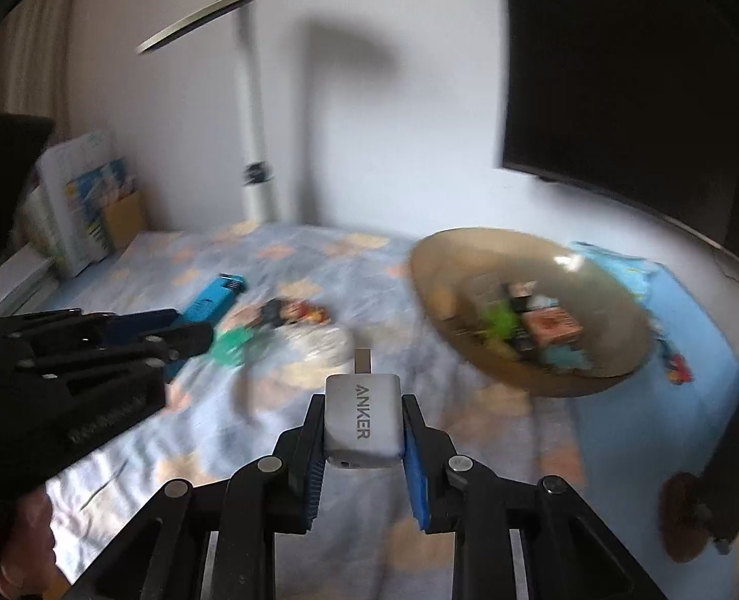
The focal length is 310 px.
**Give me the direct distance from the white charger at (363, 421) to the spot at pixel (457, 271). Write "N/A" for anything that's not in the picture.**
about 30.5 cm

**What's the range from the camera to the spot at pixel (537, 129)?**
about 28.6 cm

